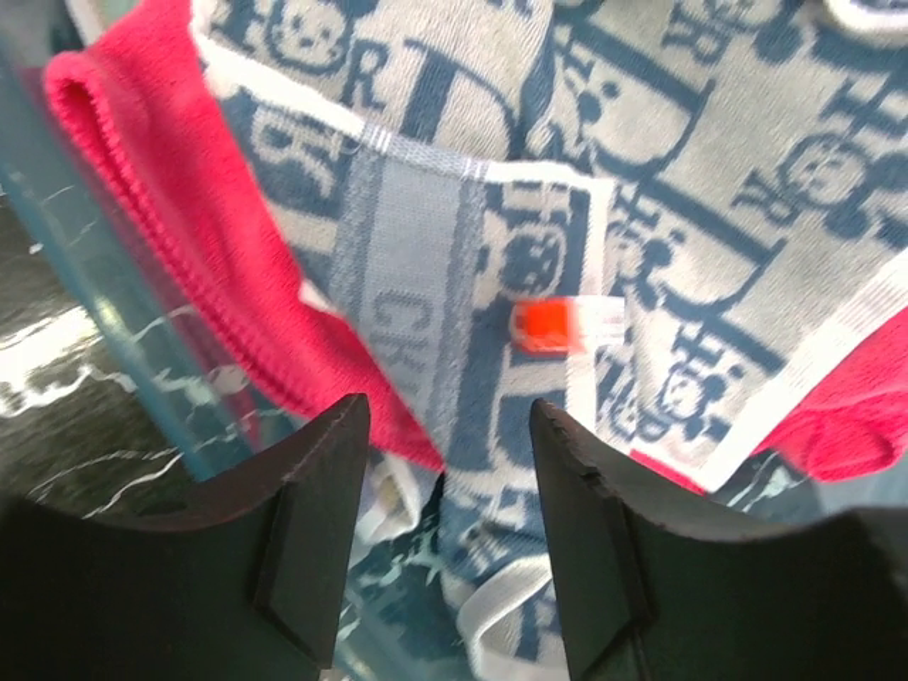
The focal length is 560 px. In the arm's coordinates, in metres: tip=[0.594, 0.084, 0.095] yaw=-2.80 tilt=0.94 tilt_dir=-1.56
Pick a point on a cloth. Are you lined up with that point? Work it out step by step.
Cloth: at (131, 100)
Going straight down, the gripper lands at: (409, 405)
Error right in the image ≈ -0.079 m
Error up in the image ≈ 0.082 m
Image right, in the arm's axes = (cos(yaw), sin(yaw)) = (cos(-2.80), sin(-2.80)) = (-0.942, -0.335)
Image up, in the arm's axes = (-sin(yaw), cos(yaw)) = (0.335, -0.942)
Move = error right × image right + error up × image up = -0.079 × (-0.942, -0.335) + 0.082 × (0.335, -0.942) = (0.102, -0.051) m
Target = tip + move = (0.594, 0.084) + (0.102, -0.051) = (0.696, 0.033) m
Distance to move = √(0.102² + (-0.051)²) = 0.114 m
Lined up (within 0.02 m)? 0.114 ≥ 0.02, so no
